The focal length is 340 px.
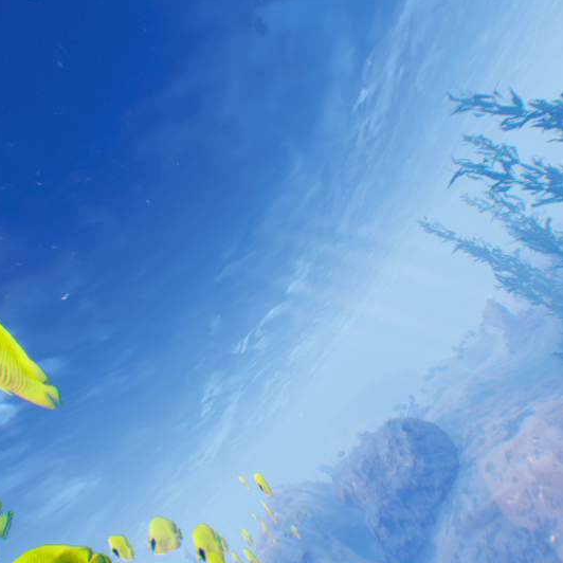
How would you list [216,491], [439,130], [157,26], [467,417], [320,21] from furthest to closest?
[216,491], [439,130], [467,417], [320,21], [157,26]

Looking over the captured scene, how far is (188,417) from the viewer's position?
22.3 m

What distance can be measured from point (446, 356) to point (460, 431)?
37.2m

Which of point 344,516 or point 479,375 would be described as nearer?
point 344,516

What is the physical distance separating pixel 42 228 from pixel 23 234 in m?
0.42

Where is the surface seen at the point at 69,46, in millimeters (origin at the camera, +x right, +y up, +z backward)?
(-4051, 4455, -6502)

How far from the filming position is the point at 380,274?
1757 inches

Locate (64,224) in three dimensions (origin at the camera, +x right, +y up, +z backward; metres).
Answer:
(-5.45, 1.40, -8.27)

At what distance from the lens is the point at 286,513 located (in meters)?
15.9

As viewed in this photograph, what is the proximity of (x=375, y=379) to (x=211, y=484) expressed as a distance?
26.7m

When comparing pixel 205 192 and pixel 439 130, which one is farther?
pixel 439 130

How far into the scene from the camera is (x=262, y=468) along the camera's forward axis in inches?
3026

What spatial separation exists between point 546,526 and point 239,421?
29101 millimetres

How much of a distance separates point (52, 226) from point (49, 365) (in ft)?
16.4

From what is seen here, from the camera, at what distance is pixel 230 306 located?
17613 mm

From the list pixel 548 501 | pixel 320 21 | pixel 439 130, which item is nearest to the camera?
pixel 548 501

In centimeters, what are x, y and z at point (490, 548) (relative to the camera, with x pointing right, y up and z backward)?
(556, -715, -894)

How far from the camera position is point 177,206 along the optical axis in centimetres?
1089

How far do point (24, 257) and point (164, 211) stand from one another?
400 centimetres

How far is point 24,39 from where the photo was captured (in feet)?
19.5

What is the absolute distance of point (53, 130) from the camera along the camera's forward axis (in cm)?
702

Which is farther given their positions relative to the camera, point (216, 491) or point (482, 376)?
point (216, 491)

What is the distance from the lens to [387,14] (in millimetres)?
13853
